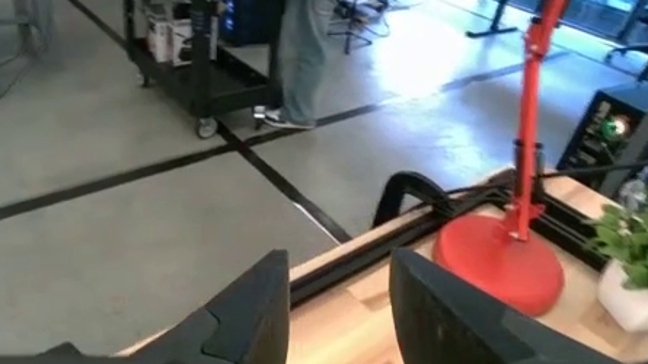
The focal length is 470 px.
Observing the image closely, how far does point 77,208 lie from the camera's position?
177.2 centimetres

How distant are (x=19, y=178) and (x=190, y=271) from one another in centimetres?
87.3

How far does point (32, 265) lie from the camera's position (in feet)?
4.972

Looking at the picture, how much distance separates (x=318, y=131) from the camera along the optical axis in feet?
8.551

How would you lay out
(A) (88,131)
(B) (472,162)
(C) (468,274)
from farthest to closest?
(B) (472,162), (A) (88,131), (C) (468,274)

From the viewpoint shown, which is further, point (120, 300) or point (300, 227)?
point (300, 227)

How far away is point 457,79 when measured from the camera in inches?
141.66

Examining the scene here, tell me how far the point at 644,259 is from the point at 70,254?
1.639 metres

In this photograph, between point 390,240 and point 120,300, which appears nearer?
point 390,240

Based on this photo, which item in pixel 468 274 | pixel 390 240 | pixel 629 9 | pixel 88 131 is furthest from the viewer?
pixel 629 9

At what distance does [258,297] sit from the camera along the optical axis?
0.078 meters

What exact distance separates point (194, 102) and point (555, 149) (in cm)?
209.1

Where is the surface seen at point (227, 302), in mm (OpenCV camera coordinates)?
(-16, 19, 76)

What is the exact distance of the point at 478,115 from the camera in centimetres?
310.4

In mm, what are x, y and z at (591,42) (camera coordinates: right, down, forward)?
(2650, -1379, 4792)

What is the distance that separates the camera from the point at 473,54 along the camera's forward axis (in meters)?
4.150

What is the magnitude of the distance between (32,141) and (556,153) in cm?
277.0

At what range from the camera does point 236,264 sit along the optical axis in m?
1.696

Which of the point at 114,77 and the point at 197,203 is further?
the point at 114,77

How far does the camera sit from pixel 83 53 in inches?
115.91

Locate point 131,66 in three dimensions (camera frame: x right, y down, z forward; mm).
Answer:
(-1206, -725, 2898)

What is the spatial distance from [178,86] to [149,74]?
0.320m

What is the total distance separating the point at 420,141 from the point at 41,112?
2.001 m
